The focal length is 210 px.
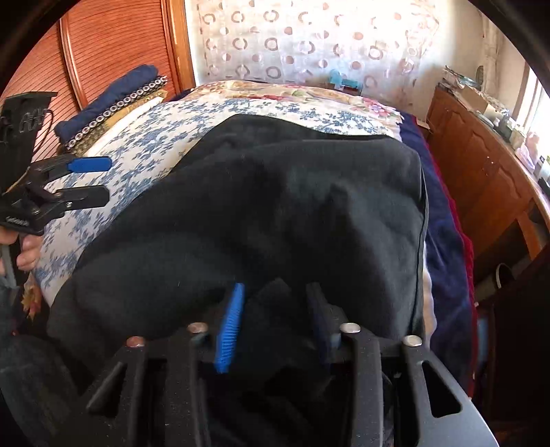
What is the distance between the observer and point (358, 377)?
50 millimetres

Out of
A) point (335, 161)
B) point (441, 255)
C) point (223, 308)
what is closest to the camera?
point (223, 308)

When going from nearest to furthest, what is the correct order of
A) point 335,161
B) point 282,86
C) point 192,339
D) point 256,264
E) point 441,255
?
point 192,339, point 256,264, point 335,161, point 441,255, point 282,86

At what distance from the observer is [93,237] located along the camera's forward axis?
188mm

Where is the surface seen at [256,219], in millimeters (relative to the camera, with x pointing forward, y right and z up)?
(158, -14, 10)

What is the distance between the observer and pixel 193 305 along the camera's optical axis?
125mm

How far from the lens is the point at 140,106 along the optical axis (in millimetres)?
383

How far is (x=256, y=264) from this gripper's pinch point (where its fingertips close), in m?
0.026

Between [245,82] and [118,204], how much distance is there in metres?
1.404

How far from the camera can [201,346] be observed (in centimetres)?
6.8

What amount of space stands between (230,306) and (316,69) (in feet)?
6.913

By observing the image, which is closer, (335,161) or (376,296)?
(376,296)

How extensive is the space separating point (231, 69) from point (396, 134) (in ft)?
5.796

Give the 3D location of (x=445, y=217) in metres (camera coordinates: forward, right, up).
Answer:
(0.503, 0.516, 0.051)

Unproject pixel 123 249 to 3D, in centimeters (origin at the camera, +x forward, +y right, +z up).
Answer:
(13.7, -11.9, -1.2)

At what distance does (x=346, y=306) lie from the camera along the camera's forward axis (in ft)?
0.413

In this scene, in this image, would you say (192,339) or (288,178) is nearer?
(192,339)

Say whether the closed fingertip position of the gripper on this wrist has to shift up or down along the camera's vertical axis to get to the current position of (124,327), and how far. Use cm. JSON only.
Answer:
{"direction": "down", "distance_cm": 2.7}

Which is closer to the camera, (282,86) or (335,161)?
(335,161)

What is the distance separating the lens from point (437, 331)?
31.9 cm

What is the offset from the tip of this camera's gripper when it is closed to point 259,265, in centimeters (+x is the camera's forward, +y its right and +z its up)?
(1.4, -1.2, 1.6)

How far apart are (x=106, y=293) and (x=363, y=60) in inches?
83.71

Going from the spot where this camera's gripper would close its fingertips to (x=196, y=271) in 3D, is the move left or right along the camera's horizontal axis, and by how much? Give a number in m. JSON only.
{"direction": "left", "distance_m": 0.055}

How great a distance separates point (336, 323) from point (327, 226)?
84mm

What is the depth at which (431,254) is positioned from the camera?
431mm

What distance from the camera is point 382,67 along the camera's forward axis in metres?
1.266

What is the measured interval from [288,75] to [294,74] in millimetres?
58
